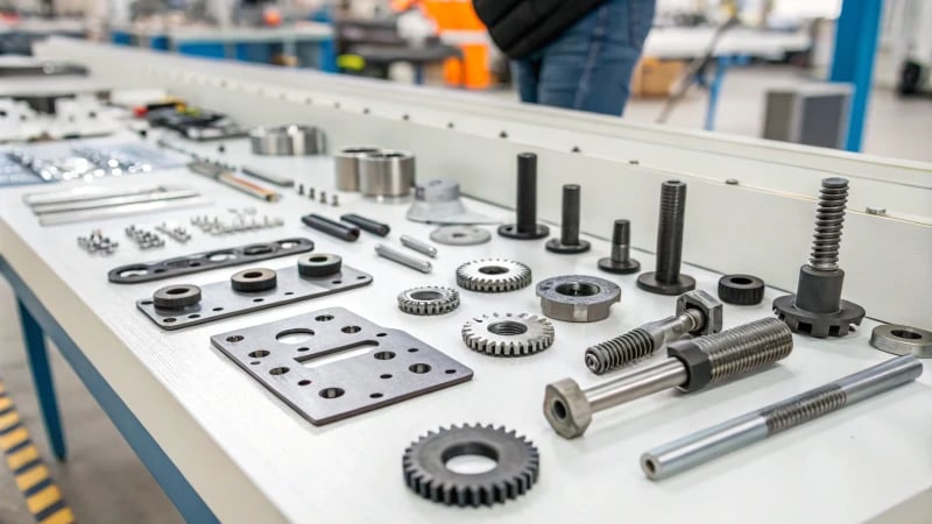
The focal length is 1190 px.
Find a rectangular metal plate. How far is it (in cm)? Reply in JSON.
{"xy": [339, 363], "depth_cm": 85.8}
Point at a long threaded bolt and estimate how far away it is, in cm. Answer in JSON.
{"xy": [778, 418], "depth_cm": 75.6}
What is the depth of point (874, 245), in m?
0.942
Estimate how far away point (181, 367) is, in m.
0.861
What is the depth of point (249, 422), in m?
0.780
